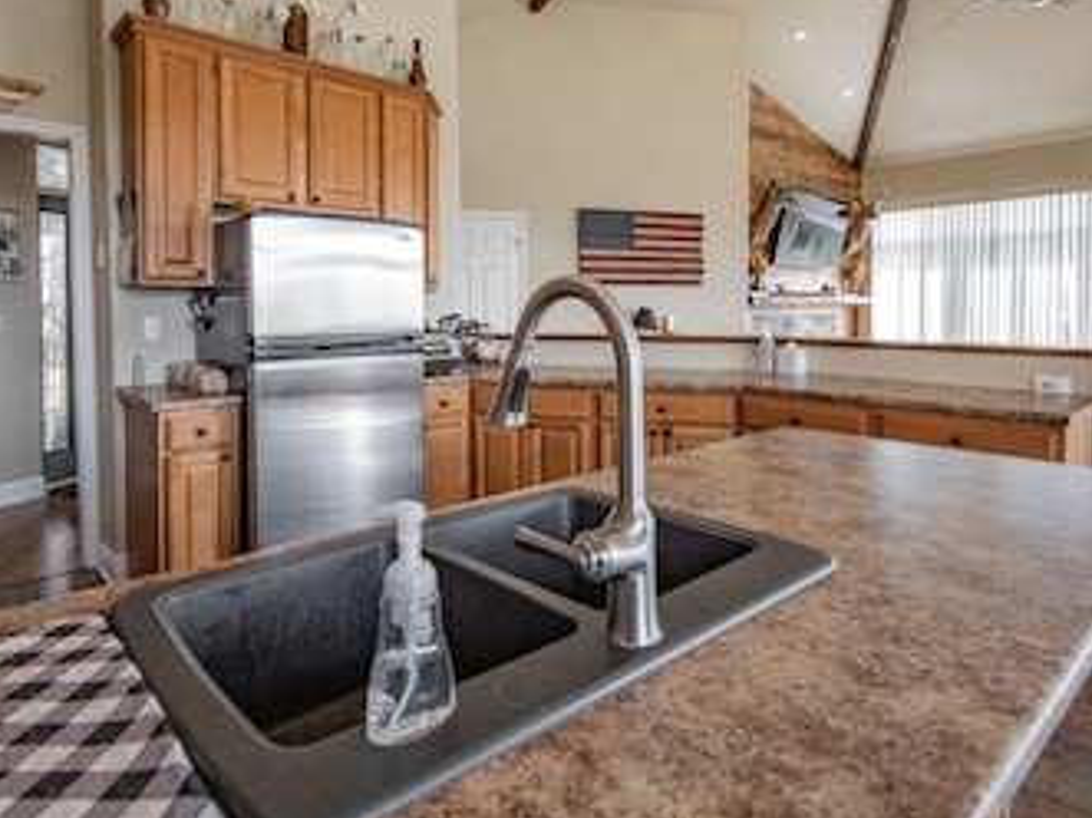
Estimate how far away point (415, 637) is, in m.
0.588
